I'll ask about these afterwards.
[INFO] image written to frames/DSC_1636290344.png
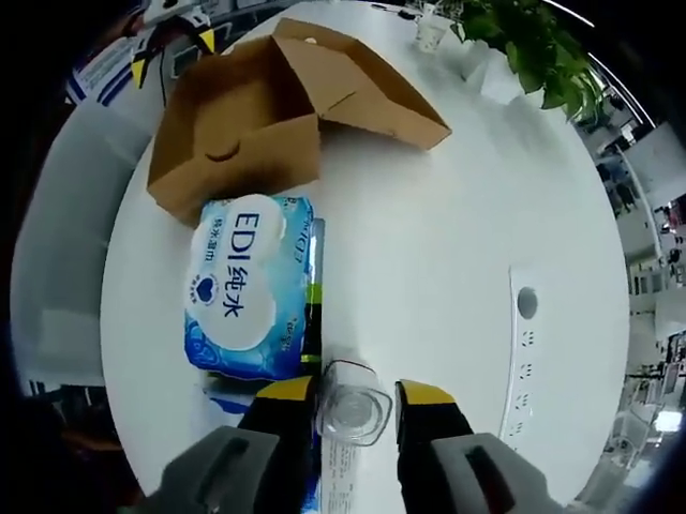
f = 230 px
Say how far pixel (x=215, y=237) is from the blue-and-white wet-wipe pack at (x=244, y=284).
4.4 centimetres

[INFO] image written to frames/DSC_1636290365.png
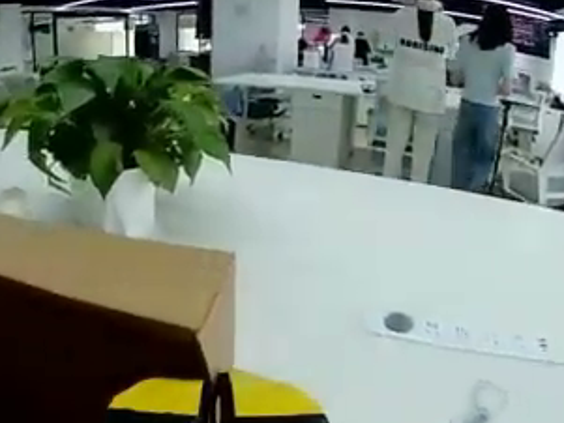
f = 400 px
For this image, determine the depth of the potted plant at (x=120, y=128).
51.7 centimetres

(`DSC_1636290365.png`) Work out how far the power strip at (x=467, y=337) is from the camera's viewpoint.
44.6 centimetres

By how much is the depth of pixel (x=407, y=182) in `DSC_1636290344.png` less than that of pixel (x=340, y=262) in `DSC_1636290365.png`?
37.0 centimetres

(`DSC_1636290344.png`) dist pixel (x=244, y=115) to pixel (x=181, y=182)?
18.5 centimetres

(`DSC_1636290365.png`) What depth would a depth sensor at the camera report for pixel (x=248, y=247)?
63.0 centimetres

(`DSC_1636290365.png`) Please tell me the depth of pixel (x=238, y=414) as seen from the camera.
8.5 centimetres

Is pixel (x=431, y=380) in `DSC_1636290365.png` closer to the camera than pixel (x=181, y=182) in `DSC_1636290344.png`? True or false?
false

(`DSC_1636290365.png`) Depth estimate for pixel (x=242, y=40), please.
503.4 centimetres

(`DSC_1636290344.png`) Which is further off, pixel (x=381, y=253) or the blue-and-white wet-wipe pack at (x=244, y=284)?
pixel (x=381, y=253)

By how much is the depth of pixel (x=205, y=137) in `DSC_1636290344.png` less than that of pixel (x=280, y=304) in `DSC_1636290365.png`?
27.9 centimetres

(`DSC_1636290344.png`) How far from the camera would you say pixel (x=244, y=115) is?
23.2 centimetres

